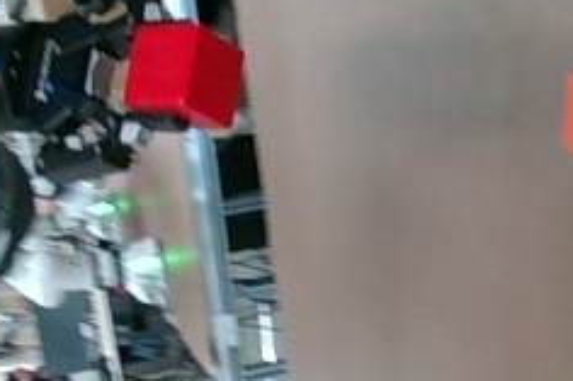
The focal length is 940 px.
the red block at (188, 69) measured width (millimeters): 68
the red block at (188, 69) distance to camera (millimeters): 542
